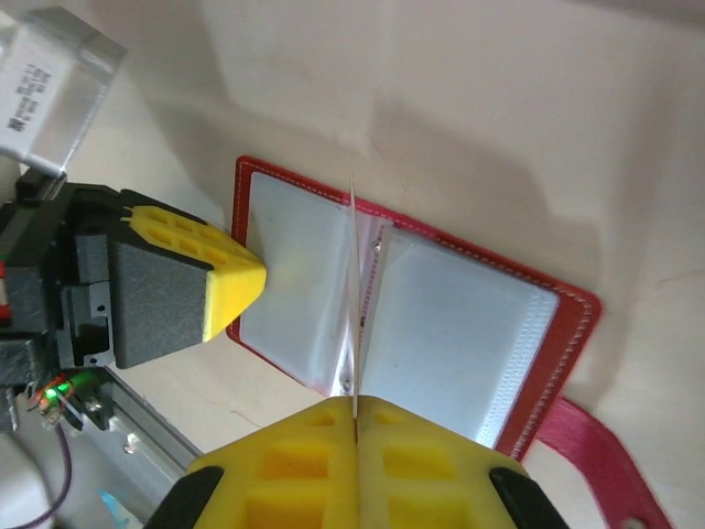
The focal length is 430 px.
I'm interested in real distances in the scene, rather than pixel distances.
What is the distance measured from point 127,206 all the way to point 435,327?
13.4 cm

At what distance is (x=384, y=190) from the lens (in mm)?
165

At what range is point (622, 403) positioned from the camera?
0.138 meters

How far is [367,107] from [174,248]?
0.300 ft

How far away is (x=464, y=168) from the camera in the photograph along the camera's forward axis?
145mm

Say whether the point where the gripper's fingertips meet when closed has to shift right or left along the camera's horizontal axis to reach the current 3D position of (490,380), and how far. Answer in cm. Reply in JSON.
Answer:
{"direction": "right", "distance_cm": 4.8}

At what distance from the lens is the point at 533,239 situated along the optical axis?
0.139 meters

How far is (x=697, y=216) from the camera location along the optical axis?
114 mm

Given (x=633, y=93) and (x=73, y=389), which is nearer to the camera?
(x=633, y=93)

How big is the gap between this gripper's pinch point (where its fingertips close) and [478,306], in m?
0.070

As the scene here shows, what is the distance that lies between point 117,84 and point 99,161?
0.190ft

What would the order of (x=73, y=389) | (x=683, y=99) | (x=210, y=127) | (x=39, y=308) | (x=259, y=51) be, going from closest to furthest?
1. (x=683, y=99)
2. (x=39, y=308)
3. (x=259, y=51)
4. (x=210, y=127)
5. (x=73, y=389)

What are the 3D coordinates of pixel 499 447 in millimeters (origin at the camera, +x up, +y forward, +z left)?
(-68, 161, -56)

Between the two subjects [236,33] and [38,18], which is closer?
[38,18]

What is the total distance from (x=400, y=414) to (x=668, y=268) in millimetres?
94

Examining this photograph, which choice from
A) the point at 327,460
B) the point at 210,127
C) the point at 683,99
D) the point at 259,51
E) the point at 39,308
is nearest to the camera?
the point at 327,460

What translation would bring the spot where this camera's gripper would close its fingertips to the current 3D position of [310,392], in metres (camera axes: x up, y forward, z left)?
(-0.034, 0.133, 0.022)

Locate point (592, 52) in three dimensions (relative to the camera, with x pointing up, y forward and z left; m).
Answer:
(0.057, 0.116, -0.065)

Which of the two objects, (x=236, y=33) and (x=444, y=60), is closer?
(x=444, y=60)

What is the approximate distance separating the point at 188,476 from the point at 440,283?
107 millimetres

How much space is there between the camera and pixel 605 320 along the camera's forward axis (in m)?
0.134

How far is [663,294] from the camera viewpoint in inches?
4.85

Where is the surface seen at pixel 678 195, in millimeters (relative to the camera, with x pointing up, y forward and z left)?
(18, 115, -88)

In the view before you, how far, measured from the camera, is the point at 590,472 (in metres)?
0.145

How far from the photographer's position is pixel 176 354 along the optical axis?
296mm

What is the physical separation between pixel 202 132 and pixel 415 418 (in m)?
0.184

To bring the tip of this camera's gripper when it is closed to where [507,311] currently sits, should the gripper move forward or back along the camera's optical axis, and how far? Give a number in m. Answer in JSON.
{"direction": "forward", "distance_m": 0.047}
